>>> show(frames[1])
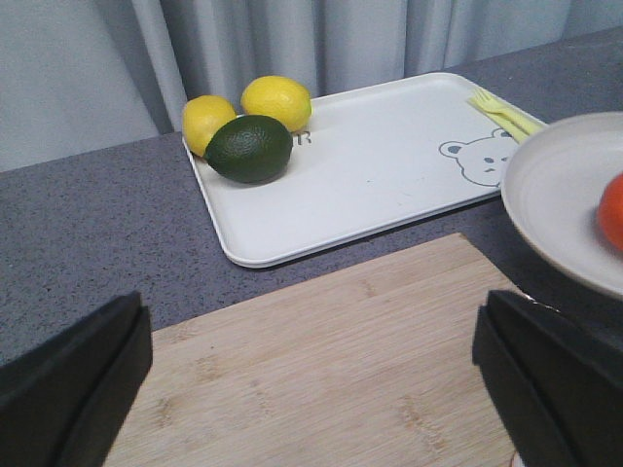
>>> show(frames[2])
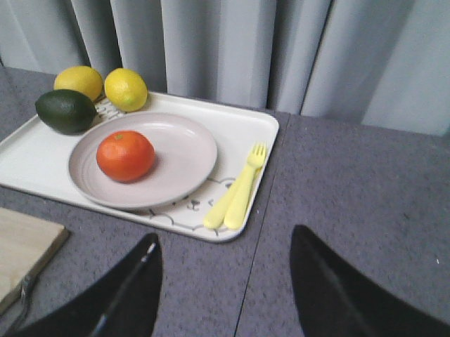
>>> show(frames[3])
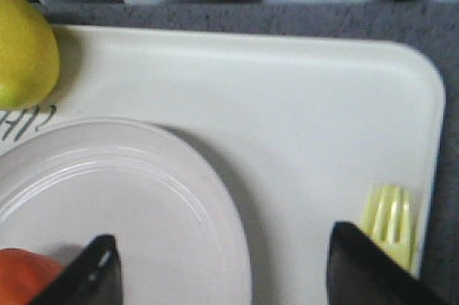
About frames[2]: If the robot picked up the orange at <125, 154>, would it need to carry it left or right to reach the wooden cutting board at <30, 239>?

left

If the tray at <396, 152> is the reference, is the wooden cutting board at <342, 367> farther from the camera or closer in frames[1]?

closer

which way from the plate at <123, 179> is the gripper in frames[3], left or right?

right

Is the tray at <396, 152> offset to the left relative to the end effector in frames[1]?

No.

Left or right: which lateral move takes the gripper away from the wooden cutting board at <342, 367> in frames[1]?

left

